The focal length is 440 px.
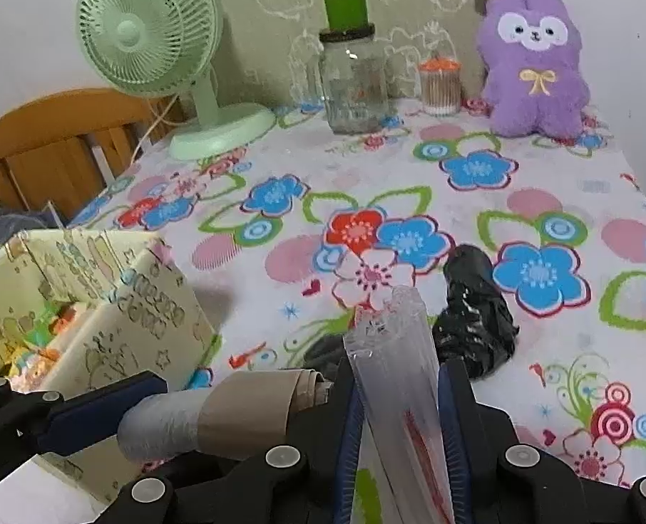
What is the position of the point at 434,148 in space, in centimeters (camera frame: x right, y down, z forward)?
(13.0, -13.6, 49.7)

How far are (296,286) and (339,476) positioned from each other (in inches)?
11.02

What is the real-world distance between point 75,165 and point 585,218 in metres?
1.045

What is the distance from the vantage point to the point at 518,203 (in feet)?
1.253

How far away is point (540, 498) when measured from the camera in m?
0.060

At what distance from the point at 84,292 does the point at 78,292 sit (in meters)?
0.013

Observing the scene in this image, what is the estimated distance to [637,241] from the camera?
0.308 meters

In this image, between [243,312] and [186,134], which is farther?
[186,134]

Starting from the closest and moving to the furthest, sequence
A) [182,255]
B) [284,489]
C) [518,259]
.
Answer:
1. [284,489]
2. [518,259]
3. [182,255]

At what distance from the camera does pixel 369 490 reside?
0.213 m

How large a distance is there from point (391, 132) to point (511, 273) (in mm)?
303

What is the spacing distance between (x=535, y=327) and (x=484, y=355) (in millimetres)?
63

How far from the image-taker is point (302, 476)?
7.6 centimetres

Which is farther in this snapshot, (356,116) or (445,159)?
(356,116)

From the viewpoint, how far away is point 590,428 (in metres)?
0.204

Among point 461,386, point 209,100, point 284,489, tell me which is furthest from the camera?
point 209,100

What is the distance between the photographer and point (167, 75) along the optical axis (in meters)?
0.514

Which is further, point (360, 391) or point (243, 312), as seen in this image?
point (243, 312)

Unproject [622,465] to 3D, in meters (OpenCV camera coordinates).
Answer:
(0.159, 0.114, 0.180)

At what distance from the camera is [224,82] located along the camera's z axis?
731 mm

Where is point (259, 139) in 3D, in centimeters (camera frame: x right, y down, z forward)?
(-9.6, -17.8, 62.5)

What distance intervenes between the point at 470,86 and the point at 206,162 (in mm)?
408

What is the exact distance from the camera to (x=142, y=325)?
250 mm
